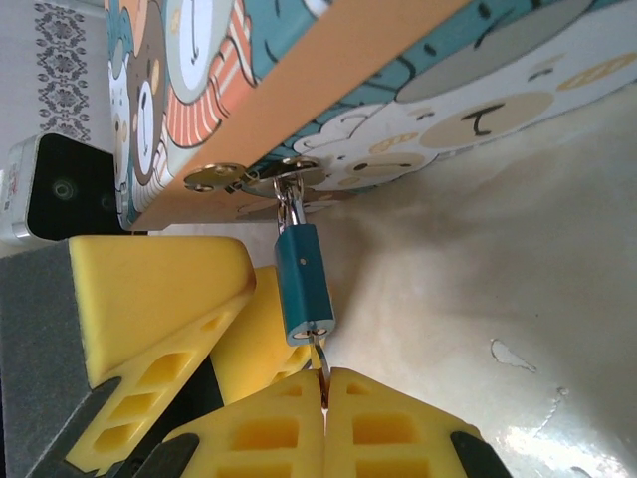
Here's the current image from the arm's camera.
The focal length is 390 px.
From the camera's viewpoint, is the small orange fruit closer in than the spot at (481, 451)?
no small orange fruit in this image
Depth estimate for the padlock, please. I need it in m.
0.090
